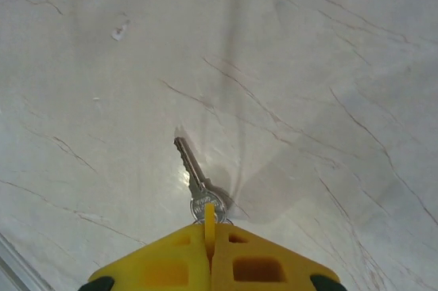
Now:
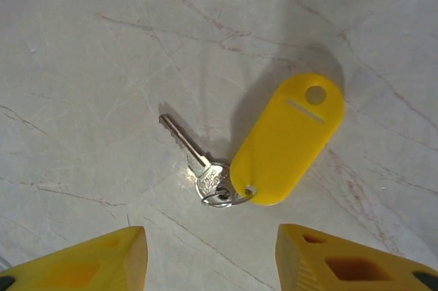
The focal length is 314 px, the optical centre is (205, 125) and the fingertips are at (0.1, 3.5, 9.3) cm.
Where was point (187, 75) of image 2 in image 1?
[240, 153]
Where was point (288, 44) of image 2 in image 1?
[335, 148]
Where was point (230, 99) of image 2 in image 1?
[275, 182]
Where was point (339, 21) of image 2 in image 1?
[383, 139]
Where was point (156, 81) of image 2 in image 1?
[209, 151]
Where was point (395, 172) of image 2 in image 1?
[415, 273]
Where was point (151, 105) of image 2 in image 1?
[200, 171]
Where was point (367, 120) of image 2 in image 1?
[396, 224]
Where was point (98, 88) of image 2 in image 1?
[154, 145]
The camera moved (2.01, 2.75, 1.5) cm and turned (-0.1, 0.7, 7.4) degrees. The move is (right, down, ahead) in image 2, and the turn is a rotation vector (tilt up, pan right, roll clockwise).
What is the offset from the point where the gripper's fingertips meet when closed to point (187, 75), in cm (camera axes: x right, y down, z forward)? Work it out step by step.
Match in image 1: (240, 153)
Lens distortion: small
Without the rotation = (240, 153) rotated by (0.1, -0.7, -7.4) degrees = (239, 148)
Shift in y = 148 - 75 = 73 px
Pixels from centre = 148 - 125 = 23 px
Depth = (focal length * move down - pixels from centre * move ahead) / shift = (314 * 2.75 - 23 * 1.5) / 73 = (863.5 - 34.5) / 73 = 829 / 73 = 11.4 cm
Right of the camera = (x - centre x) * depth / focal length = (187 - 205) * 11.4 / 314 = -0.7 cm
Down from the camera = (y - centre y) * depth / focal length = (75 - 125) * 11.4 / 314 = -1.8 cm
Offset = (right, down, depth) - fingertips = (-0.7, -1.8, 11.4) - (0.1, 3.5, 9.3) = (-0.8, -5.3, 2.1) cm
Is that point where the fingertips would close? no
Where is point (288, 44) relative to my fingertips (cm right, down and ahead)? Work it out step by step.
Match in image 1: (335, 148)
Lens distortion: small
Without the rotation = (335, 148) rotated by (0.1, -0.7, -7.4) degrees = (332, 131)
Shift in y = 131 - 44 = 87 px
Pixels from centre = 131 - 125 = 6 px
Depth = (focal length * move down - pixels from centre * move ahead) / shift = (314 * 2.75 - 6 * 1.5) / 87 = (863.5 - 9) / 87 = 854.5 / 87 = 9.8 cm
Right of the camera = (x - centre x) * depth / focal length = (288 - 205) * 9.8 / 314 = 2.6 cm
Down from the camera = (y - centre y) * depth / focal length = (44 - 125) * 9.8 / 314 = -2.5 cm
Offset = (right, down, depth) - fingertips = (2.6, -2.5, 9.8) - (0.1, 3.5, 9.3) = (2.5, -6.0, 0.5) cm
Is that point where the fingertips would close? no
